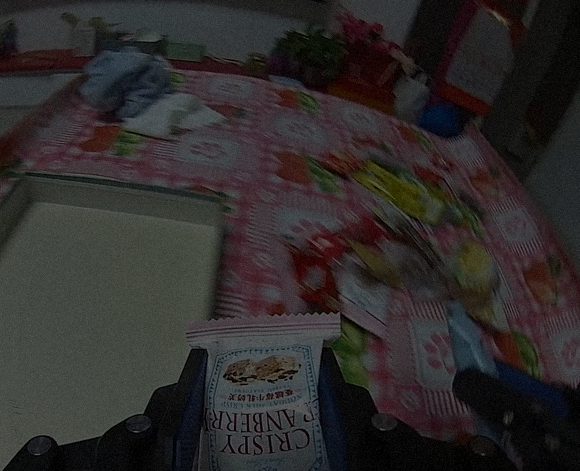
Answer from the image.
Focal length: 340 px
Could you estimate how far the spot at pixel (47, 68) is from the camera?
46.9 inches
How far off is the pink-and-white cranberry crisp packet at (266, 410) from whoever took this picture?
3.6 inches
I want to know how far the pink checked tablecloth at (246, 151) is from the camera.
16.9 inches
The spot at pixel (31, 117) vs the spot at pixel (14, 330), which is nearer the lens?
the spot at pixel (14, 330)
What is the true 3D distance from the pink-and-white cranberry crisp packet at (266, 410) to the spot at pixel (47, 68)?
71.5 inches
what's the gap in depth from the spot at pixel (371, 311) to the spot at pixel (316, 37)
41.2 inches
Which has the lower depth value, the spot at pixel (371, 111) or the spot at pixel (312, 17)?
the spot at pixel (371, 111)
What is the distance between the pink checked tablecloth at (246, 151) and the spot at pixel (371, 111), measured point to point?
14.6 inches
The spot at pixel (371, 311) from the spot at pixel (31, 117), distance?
17.8 inches
